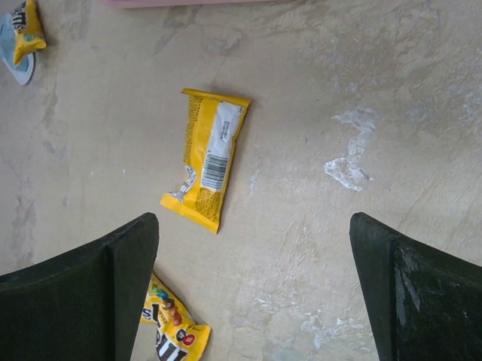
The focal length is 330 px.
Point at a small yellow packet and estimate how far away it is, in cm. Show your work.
Location: (26, 24)
Edges: (15, 32), (42, 31)
Size in pixels = √((42 - 15)² + (32 - 31)²) = 27 px
Physical size ≈ 3.6 cm
Distance from the camera = focal length · physical size / size in pixels = 330 · 3.6 / 27 = 44.0 cm
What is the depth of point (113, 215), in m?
0.402
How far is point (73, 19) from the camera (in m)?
0.447
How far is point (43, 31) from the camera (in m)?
0.497
